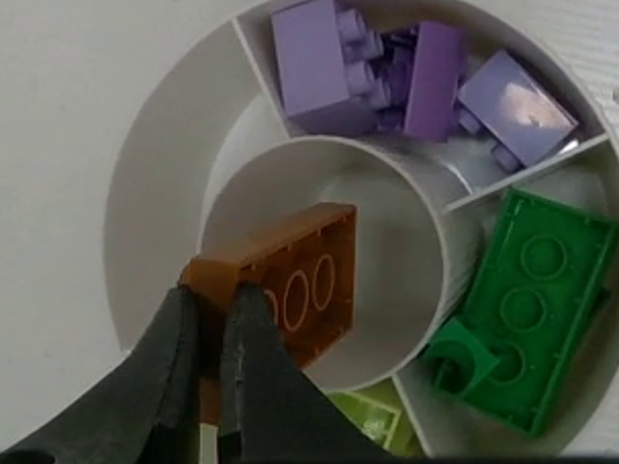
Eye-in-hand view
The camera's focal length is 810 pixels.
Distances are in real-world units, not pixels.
distance from pixel (411, 460) to pixel (399, 236) ... 182 millimetres
pixel (411, 460) range from camera ... 35 millimetres
measured distance pixel (540, 438) to pixel (503, 391) ... 16 millimetres
deeper of pixel (540, 438) and pixel (103, 66) ... pixel (103, 66)
